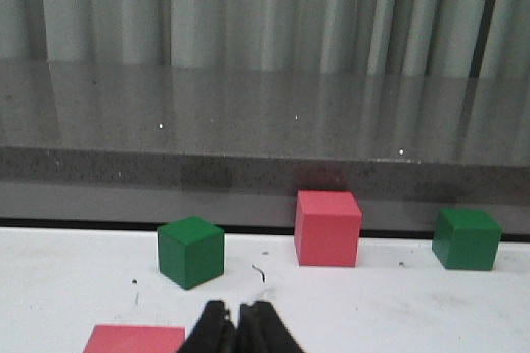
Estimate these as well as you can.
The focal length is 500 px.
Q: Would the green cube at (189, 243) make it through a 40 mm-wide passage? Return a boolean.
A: false
